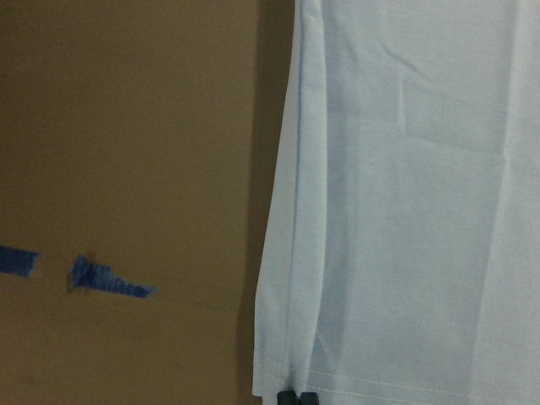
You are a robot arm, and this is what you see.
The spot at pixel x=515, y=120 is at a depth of 20.7 cm.
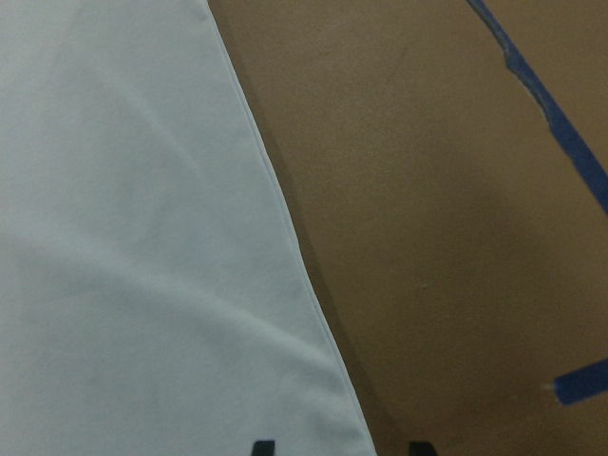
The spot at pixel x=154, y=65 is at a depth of 26.1 cm.
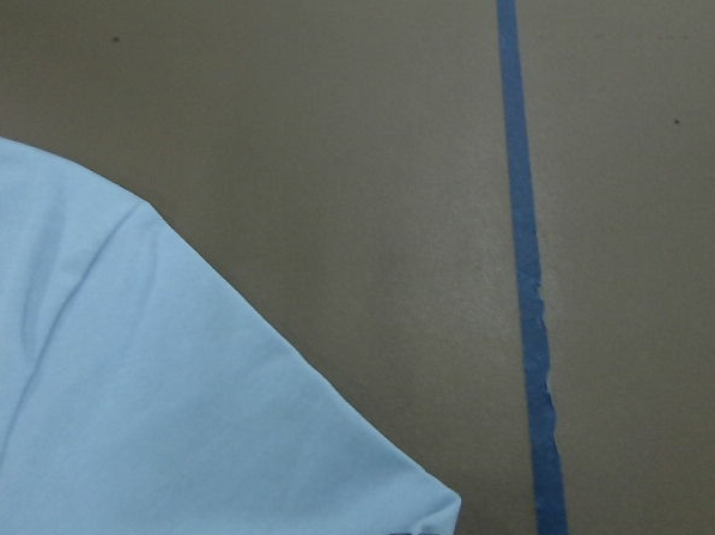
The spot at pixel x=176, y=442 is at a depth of 20.4 cm.
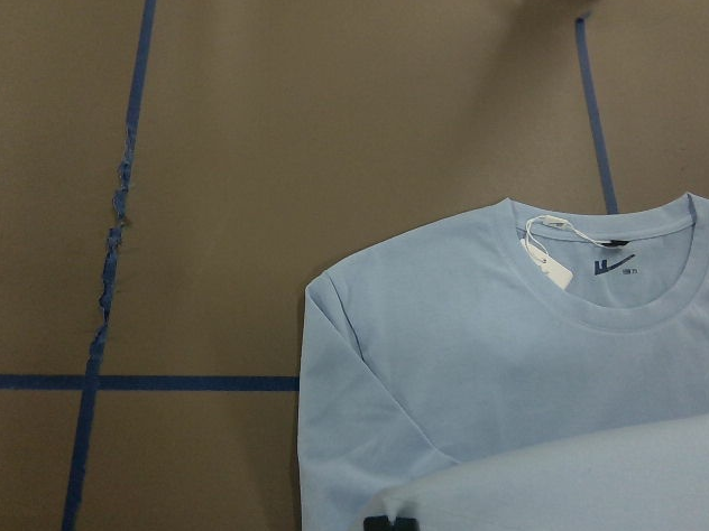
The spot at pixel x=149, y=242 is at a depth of 39.3 cm.
